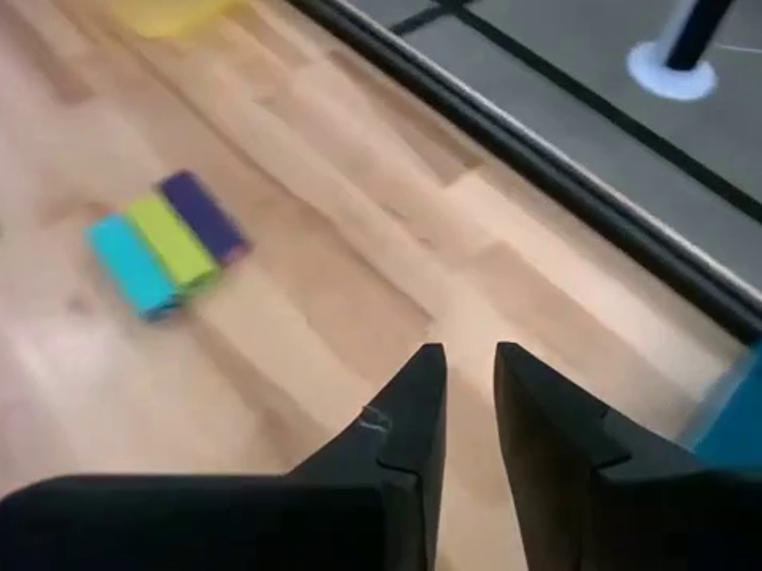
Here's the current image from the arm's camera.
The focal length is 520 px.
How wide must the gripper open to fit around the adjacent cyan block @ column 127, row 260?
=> 2.6 centimeters
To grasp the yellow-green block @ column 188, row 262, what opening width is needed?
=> 2.3 centimeters
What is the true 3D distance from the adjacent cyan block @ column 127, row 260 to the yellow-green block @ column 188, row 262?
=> 3.6 centimeters
